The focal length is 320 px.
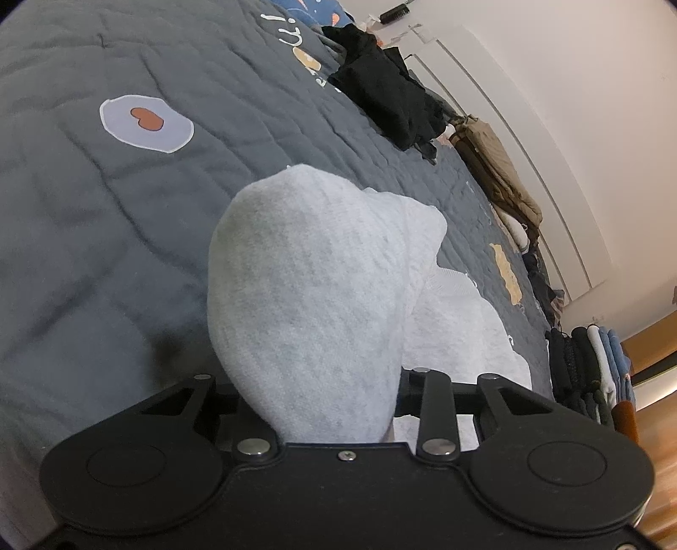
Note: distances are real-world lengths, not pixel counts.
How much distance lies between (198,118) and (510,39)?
1.815m

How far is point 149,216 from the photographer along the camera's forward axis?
0.469 feet

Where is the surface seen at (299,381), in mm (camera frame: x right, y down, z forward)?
(-11, 24, 71)

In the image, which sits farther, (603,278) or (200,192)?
(603,278)

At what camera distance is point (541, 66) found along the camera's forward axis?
1168 mm

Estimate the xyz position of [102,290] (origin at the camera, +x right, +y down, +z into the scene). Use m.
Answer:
(-0.109, 0.005, 0.110)

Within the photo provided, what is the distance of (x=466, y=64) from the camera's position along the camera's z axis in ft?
4.309

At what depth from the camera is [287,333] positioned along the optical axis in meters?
0.074

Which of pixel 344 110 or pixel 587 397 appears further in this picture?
pixel 587 397

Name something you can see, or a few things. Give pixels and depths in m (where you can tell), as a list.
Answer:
- dark grey quilted bed (106, 220): 0.122 m
- light grey knit garment (313, 296)
- tan garment (499, 174): 1.210 m

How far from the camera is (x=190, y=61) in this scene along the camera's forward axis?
0.220m

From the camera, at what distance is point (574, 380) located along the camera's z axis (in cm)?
73.4

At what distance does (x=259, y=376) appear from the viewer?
0.070 m

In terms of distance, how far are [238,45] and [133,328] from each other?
35.8 cm

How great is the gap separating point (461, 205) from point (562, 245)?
45.57 inches

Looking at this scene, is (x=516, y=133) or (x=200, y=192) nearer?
(x=200, y=192)

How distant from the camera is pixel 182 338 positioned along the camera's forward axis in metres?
0.133

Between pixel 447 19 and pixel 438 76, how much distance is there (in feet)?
1.316
